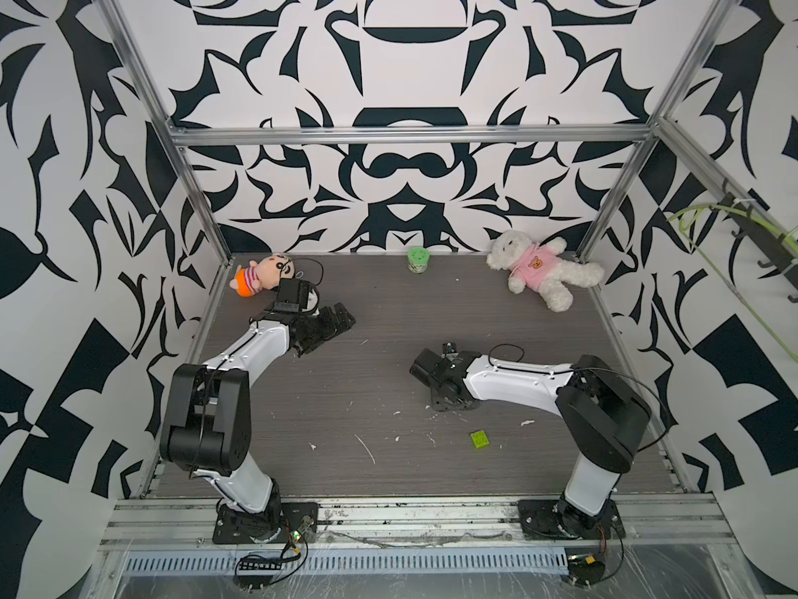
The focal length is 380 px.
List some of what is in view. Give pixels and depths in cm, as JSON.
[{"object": "green lidded plastic jar", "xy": [418, 256], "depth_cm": 115.5}, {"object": "white teddy bear pink shirt", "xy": [538, 268], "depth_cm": 108.7}, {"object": "aluminium front rail", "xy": [665, 524], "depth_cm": 76.7}]
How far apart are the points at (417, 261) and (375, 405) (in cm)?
45.8
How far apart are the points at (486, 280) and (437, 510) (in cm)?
65.1
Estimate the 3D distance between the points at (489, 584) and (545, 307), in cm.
65.4
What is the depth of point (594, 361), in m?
0.512
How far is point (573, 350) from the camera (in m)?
1.018
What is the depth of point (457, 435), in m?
0.872
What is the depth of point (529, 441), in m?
0.866
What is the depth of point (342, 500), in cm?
78.7
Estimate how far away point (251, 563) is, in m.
0.738
